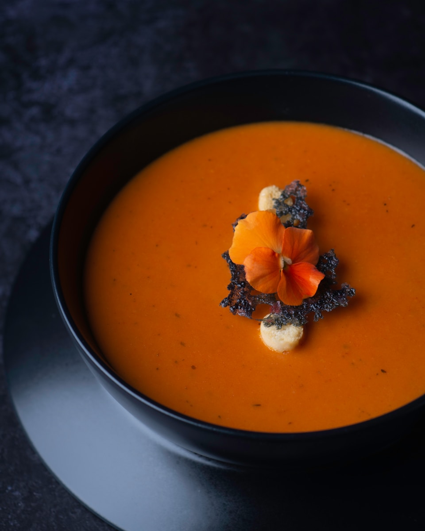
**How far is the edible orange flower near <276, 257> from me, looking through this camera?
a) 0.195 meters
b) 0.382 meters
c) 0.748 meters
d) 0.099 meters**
b)

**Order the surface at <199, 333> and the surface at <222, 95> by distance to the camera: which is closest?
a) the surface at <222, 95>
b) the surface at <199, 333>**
b)

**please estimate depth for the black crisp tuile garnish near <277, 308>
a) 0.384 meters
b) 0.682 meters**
a)

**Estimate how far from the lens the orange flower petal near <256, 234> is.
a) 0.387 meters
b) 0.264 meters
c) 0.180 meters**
a)

